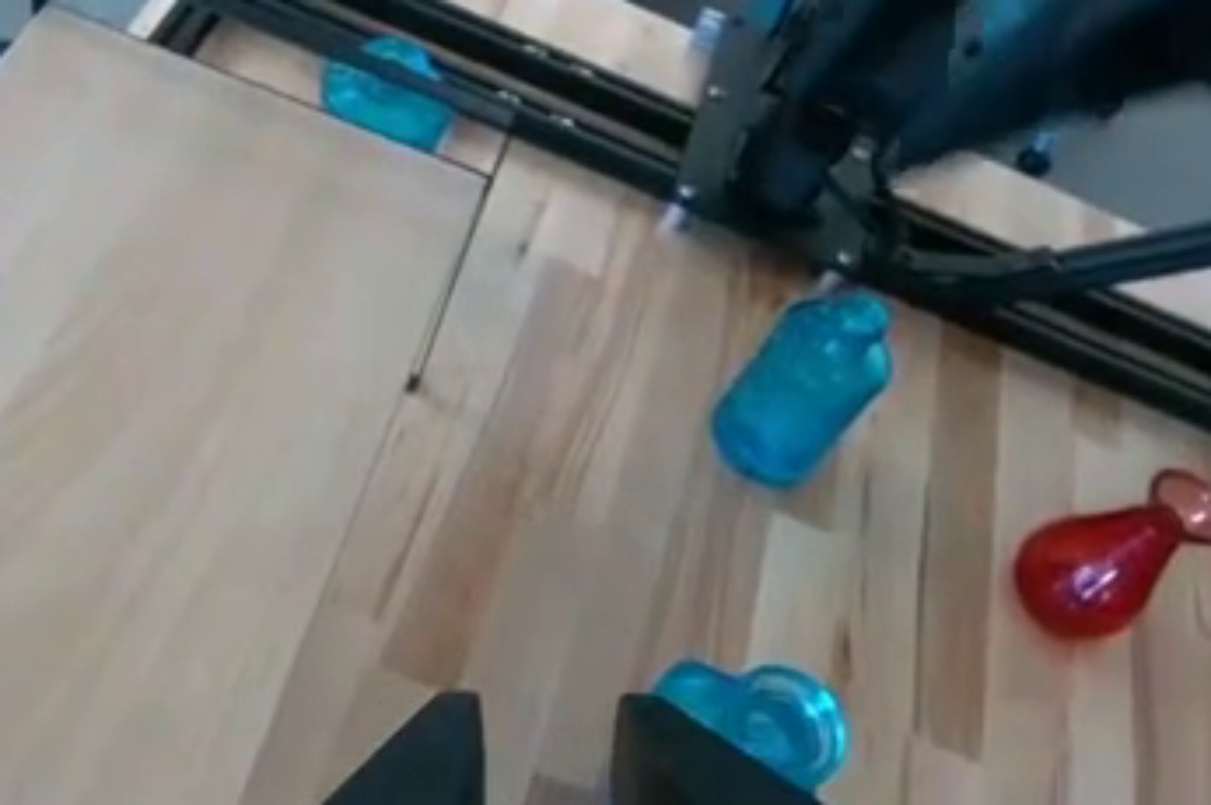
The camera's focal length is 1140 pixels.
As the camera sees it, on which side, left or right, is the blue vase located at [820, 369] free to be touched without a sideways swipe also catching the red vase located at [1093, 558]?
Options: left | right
left
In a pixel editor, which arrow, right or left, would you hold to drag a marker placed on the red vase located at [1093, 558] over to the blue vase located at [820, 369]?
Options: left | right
left
